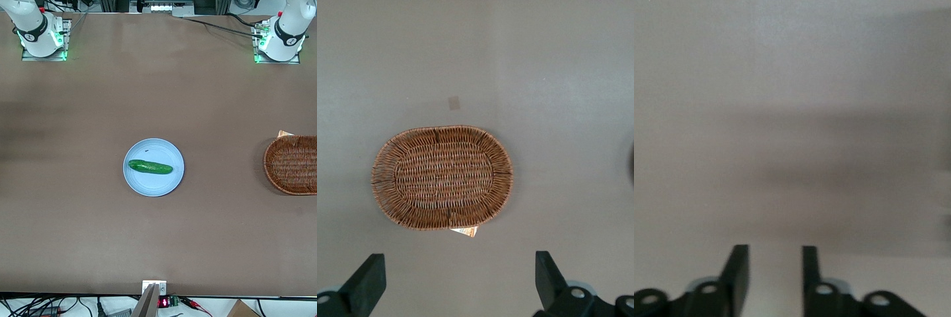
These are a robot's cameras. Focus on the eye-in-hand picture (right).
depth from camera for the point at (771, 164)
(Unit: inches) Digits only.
21.5
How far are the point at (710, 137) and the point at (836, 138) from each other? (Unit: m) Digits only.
0.208
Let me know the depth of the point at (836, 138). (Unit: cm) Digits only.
52.7
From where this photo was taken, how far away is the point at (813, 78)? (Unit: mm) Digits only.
499
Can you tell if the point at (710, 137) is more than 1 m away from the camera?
no
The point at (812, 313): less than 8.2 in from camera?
yes
